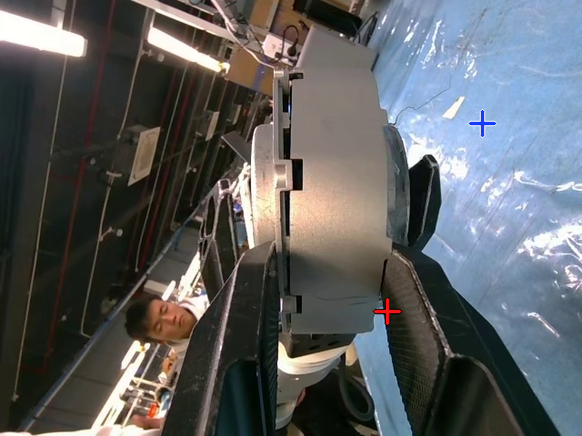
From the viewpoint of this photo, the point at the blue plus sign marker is 29.1 cm away.
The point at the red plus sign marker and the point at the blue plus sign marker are 26.3 cm apart.
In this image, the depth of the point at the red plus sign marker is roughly 9.0 cm.
